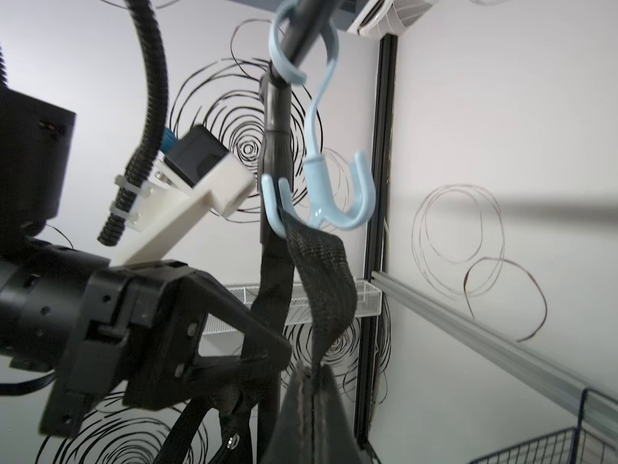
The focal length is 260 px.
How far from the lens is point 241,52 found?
0.528 meters

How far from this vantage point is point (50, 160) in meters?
0.136

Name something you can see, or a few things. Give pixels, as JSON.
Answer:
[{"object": "blue hook", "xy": [318, 192]}]

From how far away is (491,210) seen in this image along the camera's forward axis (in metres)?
0.386

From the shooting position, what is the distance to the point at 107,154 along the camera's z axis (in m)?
0.484

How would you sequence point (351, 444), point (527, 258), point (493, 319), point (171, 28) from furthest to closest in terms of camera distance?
1. point (171, 28)
2. point (493, 319)
3. point (527, 258)
4. point (351, 444)

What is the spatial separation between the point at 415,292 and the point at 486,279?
158 mm

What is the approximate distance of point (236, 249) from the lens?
22.46 inches

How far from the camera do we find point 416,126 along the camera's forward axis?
1.749 ft

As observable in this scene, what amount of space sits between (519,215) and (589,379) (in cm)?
18.6

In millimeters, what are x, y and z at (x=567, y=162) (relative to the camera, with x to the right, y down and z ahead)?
(300, -75, 296)

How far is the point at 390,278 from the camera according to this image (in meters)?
0.609

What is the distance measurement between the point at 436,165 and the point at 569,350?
31.8 cm

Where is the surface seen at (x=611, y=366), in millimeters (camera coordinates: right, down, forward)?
(315, 130, 265)

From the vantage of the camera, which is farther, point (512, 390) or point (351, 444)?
point (512, 390)

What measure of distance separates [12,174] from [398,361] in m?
0.685

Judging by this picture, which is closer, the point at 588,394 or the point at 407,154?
the point at 588,394

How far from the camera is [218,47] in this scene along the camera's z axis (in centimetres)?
51.4
